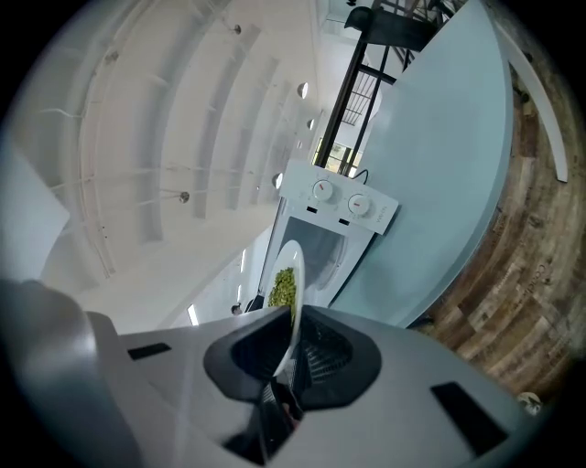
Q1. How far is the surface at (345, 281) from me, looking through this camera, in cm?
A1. 41.2 cm.

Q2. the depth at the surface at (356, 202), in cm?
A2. 24.4 cm.

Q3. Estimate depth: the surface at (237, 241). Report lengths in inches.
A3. 125.7 in.

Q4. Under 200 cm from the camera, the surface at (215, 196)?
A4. No.

